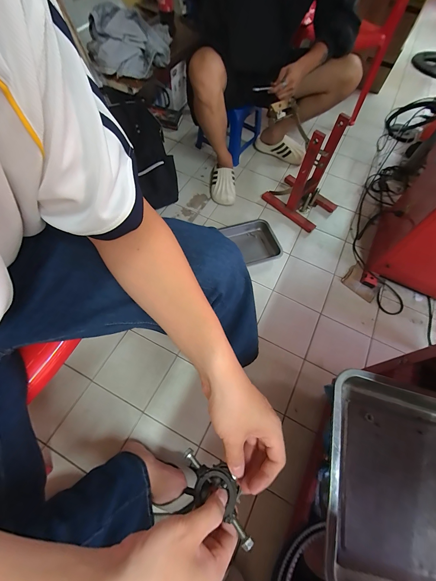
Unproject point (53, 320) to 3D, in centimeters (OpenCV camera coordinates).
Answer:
(-26.0, 4.8, 40.2)

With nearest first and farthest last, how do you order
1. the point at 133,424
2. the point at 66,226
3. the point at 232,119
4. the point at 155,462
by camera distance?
the point at 66,226
the point at 155,462
the point at 133,424
the point at 232,119

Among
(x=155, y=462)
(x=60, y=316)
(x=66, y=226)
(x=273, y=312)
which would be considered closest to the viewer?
(x=66, y=226)

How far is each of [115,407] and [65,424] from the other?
14.3 cm

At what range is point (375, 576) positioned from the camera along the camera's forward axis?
1.124ft

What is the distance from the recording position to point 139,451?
27.30 inches

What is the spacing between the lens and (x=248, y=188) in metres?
1.233

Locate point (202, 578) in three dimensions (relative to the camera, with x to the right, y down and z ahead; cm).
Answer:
(-1.5, 27.3, 24.1)

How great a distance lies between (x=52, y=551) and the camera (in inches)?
9.69

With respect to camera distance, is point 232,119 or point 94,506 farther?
point 232,119

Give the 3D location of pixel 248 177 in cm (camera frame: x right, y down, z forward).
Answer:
(15.1, -56.0, 126.0)

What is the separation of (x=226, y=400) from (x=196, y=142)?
1359 millimetres

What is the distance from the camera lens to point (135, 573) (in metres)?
0.223

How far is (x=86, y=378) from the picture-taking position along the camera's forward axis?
815 mm

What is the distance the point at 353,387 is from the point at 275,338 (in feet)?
1.536

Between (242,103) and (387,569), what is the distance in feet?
4.371

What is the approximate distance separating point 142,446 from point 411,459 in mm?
633

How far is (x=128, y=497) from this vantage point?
54.4 centimetres

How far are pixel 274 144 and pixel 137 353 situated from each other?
1.143m

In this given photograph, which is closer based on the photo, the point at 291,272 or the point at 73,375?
the point at 73,375

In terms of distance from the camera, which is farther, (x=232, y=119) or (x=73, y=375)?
(x=232, y=119)

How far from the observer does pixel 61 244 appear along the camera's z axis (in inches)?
14.16

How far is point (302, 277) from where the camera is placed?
3.364 ft
